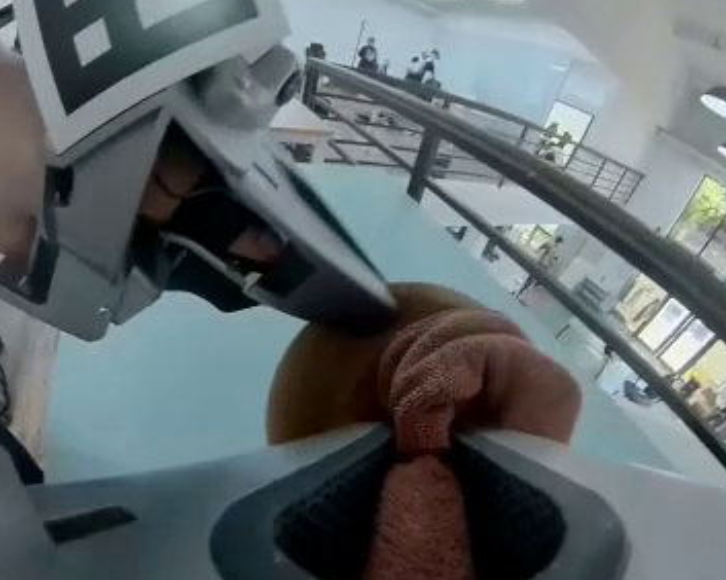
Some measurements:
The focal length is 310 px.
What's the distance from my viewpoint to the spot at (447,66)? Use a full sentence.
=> The spot at (447,66) sits 5.0 m from the camera.
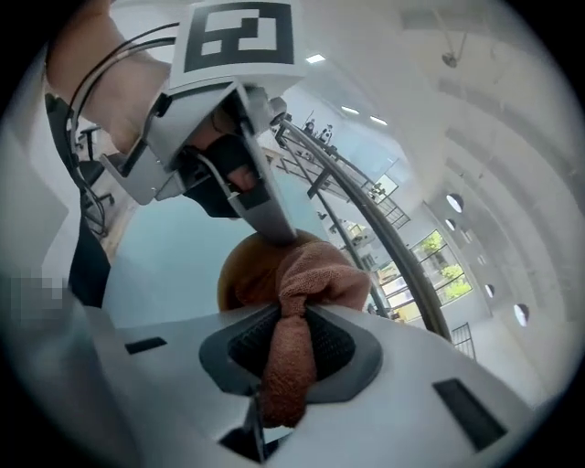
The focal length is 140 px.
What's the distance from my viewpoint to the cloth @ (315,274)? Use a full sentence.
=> The cloth @ (315,274) sits 0.1 m from the camera.
